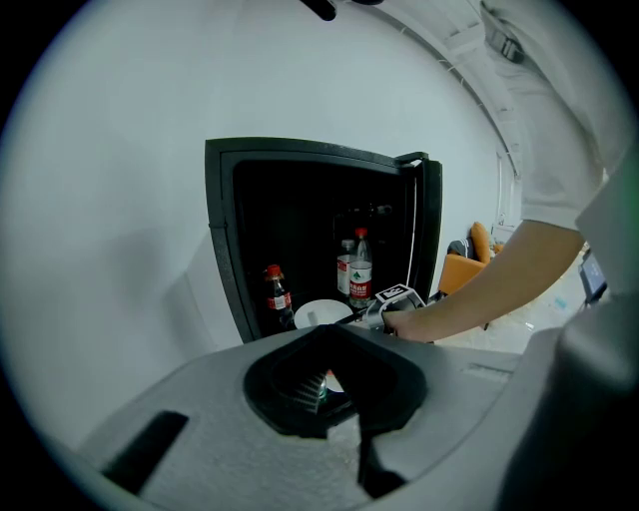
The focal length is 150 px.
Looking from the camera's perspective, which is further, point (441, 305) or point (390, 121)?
point (390, 121)

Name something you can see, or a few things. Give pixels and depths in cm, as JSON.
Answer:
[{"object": "cola bottle", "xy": [277, 297], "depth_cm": 31.4}]

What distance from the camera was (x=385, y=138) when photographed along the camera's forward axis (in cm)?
63.7

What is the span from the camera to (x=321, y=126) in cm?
51.5

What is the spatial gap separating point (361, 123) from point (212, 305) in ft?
3.48

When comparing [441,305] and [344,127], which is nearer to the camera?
[441,305]

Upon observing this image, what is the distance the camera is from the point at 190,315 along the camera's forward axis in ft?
1.62

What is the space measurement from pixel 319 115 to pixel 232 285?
2.319ft

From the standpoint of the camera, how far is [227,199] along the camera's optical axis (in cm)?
16.6

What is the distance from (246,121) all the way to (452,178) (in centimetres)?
152.0

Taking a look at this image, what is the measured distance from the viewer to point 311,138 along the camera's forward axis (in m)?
0.52

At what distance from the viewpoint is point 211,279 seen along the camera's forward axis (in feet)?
1.66

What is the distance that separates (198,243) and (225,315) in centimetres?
32.7

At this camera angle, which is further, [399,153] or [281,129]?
[399,153]

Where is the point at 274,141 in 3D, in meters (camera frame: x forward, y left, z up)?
(0.168, 0.063, 0.151)

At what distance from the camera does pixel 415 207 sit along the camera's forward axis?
0.29 meters

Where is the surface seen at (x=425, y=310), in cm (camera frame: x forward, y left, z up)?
(19.7, -16.1, -8.7)

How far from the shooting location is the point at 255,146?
0.527ft
